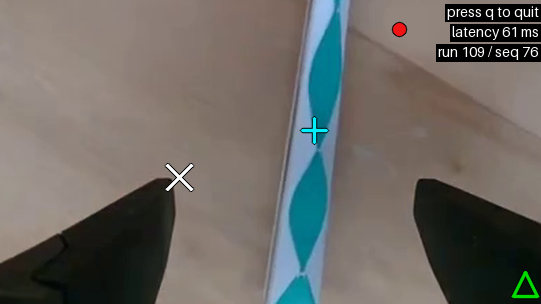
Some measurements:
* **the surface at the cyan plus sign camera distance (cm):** 11
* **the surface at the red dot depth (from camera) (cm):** 11
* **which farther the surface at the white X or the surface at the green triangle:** surface at the white X
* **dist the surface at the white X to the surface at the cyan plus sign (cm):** 4
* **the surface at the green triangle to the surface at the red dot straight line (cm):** 7
